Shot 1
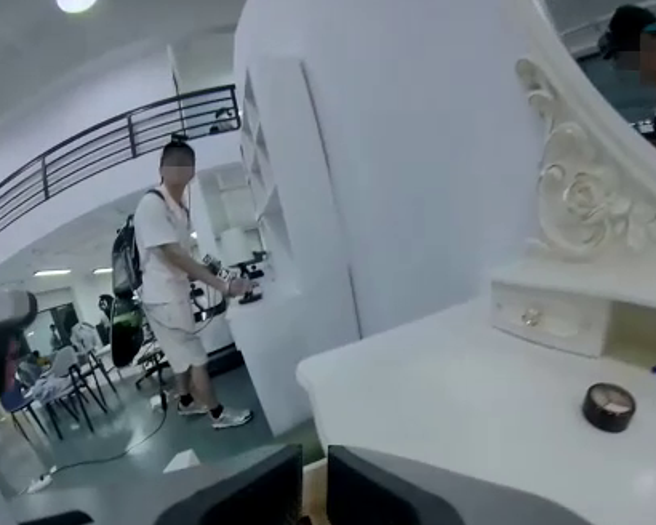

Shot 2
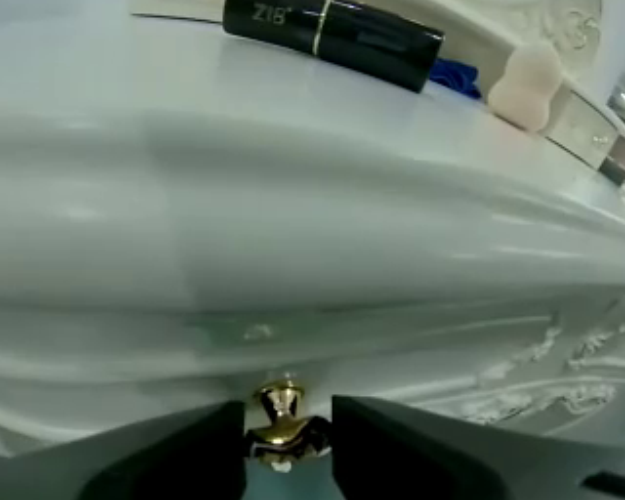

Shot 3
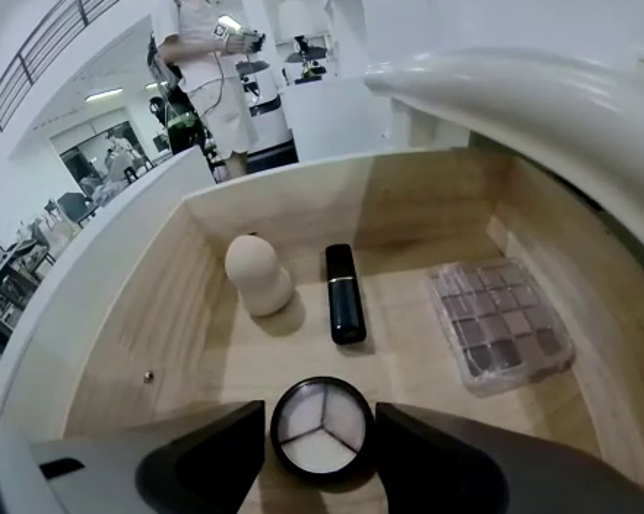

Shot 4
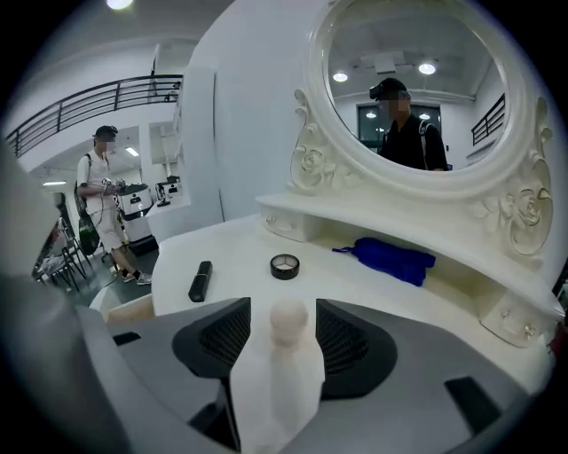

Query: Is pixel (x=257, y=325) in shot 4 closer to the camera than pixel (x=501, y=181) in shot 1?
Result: yep
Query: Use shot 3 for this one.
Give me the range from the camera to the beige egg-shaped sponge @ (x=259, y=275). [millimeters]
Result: 132
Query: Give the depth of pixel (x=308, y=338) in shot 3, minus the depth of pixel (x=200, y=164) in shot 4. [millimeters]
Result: -732
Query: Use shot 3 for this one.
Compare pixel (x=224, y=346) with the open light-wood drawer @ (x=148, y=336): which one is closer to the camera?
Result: open light-wood drawer @ (x=148, y=336)
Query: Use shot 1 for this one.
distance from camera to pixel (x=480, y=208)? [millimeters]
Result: 482
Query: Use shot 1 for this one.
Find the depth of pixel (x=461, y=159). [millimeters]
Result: 502
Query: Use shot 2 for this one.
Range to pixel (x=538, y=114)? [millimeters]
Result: 155
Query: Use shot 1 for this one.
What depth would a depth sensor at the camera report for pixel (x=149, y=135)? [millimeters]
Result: 2826
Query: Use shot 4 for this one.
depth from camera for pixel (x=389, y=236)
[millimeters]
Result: 224
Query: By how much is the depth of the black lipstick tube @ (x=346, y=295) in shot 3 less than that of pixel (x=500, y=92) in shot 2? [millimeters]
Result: 25
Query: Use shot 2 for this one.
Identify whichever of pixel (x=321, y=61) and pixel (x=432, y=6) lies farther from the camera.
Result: pixel (x=432, y=6)
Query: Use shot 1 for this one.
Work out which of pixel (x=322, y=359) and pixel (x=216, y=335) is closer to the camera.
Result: pixel (x=322, y=359)
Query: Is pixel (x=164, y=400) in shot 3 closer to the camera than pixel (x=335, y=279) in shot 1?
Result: yep
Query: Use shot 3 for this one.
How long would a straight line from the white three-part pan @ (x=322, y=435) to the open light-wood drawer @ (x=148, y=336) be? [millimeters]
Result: 105
